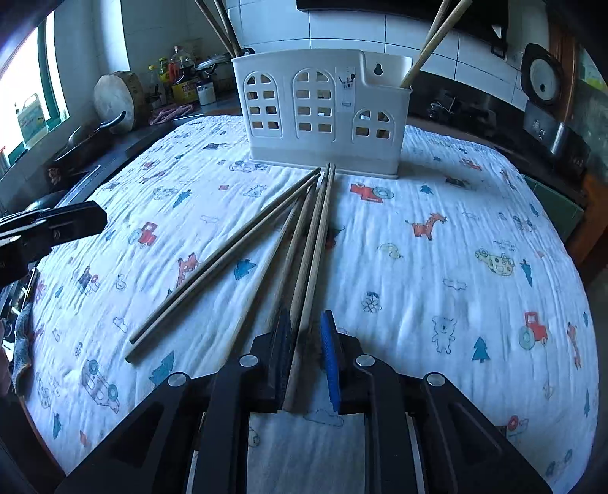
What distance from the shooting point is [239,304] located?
0.496 ft

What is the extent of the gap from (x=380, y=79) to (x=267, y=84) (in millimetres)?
128

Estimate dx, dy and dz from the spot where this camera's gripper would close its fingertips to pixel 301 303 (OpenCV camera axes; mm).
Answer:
(-2, -9, 16)

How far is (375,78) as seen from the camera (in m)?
0.200

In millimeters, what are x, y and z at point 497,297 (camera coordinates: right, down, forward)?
(155, 31, 137)

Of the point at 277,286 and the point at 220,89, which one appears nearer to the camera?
the point at 277,286

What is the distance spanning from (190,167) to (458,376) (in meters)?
0.384

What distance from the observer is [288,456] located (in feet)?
0.294

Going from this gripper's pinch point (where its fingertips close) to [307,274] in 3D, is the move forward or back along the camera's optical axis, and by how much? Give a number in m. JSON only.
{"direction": "forward", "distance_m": 0.030}

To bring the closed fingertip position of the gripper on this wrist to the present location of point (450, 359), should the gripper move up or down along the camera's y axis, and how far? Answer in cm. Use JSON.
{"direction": "down", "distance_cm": 2.6}

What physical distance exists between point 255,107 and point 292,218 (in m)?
0.149

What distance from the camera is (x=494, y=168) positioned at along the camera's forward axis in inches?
11.13

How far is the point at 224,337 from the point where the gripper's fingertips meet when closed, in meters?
0.053

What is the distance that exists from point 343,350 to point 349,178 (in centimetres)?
20.2

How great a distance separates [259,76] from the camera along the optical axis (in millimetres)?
189

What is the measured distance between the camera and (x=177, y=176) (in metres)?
0.283

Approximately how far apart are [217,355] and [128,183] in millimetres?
342

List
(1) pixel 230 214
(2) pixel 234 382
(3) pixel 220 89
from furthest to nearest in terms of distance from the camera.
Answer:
(3) pixel 220 89 → (1) pixel 230 214 → (2) pixel 234 382

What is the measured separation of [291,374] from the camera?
11.8cm

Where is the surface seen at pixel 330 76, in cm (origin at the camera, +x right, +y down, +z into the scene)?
(2.6, -17.3, 17.2)

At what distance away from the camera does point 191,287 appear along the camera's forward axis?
0.511 ft

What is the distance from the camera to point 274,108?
218mm

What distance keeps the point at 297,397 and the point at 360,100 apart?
248 millimetres

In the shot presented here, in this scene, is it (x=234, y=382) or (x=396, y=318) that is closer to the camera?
(x=234, y=382)

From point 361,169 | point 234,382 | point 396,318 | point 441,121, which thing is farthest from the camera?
point 441,121

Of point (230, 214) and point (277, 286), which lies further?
point (230, 214)

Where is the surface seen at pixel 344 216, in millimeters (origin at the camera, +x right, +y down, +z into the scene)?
(37, -37, 200)
